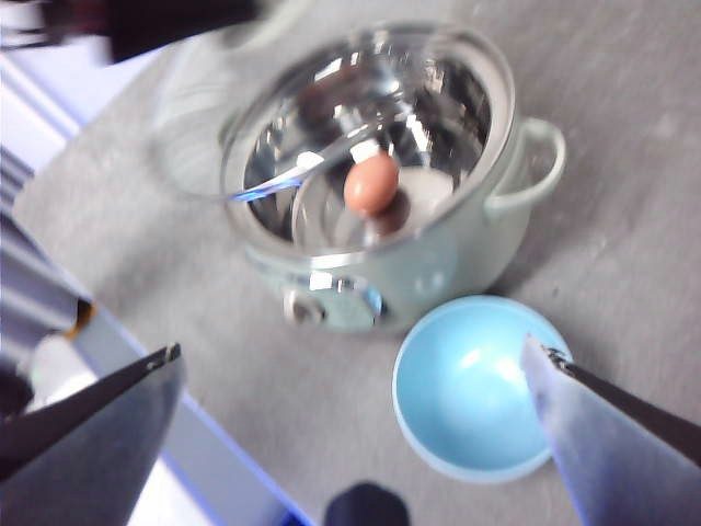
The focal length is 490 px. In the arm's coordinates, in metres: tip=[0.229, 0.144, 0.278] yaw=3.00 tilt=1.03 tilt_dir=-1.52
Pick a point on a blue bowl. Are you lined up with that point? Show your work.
Blue bowl: at (473, 386)
Spot straight below the gripper: (471, 522)
Error right in the picture ≈ 0.015 m
Error up in the picture ≈ 0.089 m
Picture right, in the arm's axes = (cos(yaw), sin(yaw)) = (cos(3.00), sin(3.00)) = (-0.990, 0.141)
Picture up, in the arm's axes = (-sin(yaw), cos(yaw)) = (-0.141, -0.990)
Move = error right × picture right + error up × picture up = 0.015 × (-0.990, 0.141) + 0.089 × (-0.141, -0.990) = (-0.027, -0.086) m
Target = tip + move = (0.229, 0.144) + (-0.027, -0.086) = (0.202, 0.058) m
Length of the move = √((-0.027)² + (-0.086)²) = 0.090 m
Lined up (within 0.02 m)? 0.090 ≥ 0.02, so no
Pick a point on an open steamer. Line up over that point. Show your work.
Open steamer: at (451, 243)
Spot straight below the gripper: (471, 522)
Error right in the picture ≈ 0.019 m (measured in the arm's xy plane; from this camera angle, the point appears left of the landing spot)
Error up in the picture ≈ 0.148 m
Picture right, in the arm's axes = (cos(yaw), sin(yaw)) = (cos(3.00), sin(3.00)) = (-0.990, 0.141)
Picture up, in the arm's axes = (-sin(yaw), cos(yaw)) = (-0.141, -0.990)
Move = error right × picture right + error up × picture up = 0.019 × (-0.990, 0.141) + 0.148 × (-0.141, -0.990) = (-0.040, -0.144) m
Target = tip + move = (0.229, 0.144) + (-0.040, -0.144) = (0.189, 0.000) m
Length of the move = √((-0.040)² + (-0.144)²) = 0.149 m
Lined up before moving (within 0.02 m)? 0.149 ≥ 0.02, so no
